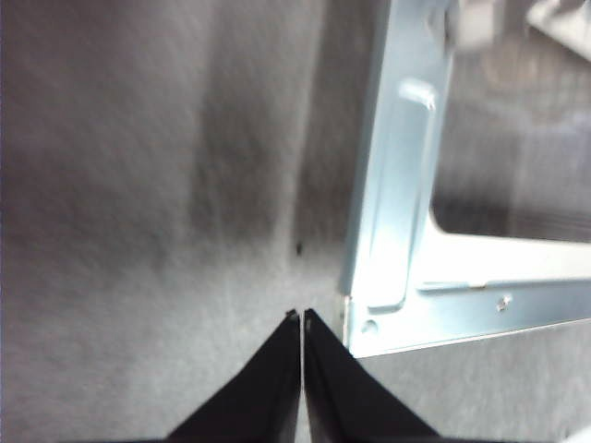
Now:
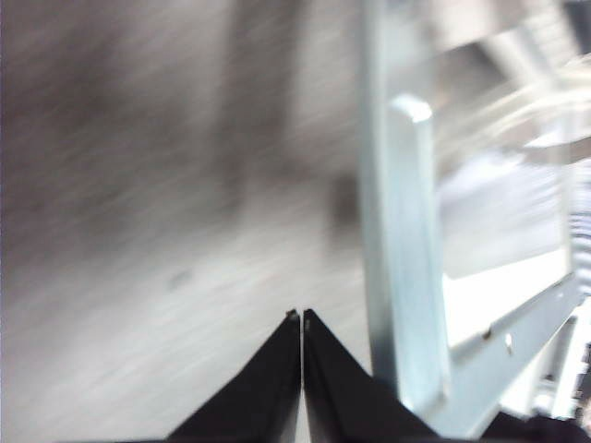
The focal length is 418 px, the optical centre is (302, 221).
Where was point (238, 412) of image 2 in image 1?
on the gripper
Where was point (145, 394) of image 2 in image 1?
hidden
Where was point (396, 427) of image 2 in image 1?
on the gripper
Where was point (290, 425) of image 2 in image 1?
on the gripper
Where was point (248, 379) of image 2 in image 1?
on the gripper
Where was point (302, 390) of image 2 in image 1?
on the gripper
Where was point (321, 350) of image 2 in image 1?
on the gripper
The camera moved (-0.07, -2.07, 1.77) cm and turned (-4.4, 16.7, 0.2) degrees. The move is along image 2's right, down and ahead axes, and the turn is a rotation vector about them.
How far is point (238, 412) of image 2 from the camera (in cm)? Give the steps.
Match in image 1: it moves with the camera, so can't triangulate
Estimated depth ≈ 7.2 cm
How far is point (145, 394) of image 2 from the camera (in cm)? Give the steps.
Match in image 1: hidden, so can't triangulate
Estimated depth ≈ 14.7 cm
